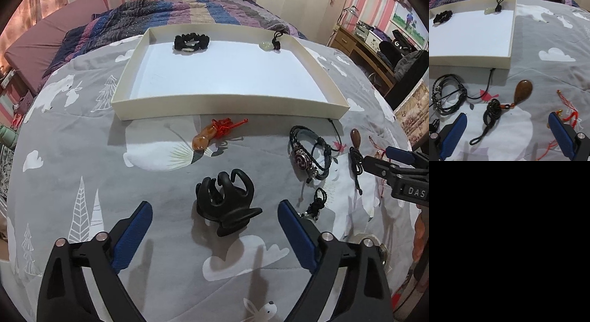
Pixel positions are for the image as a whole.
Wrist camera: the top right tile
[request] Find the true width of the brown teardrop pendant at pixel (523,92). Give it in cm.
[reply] 2.5 centimetres
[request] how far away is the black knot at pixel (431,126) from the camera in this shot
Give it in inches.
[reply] 5.2 inches
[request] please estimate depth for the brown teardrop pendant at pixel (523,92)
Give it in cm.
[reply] 16.4 centimetres
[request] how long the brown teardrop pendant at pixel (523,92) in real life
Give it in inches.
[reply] 1.4 inches
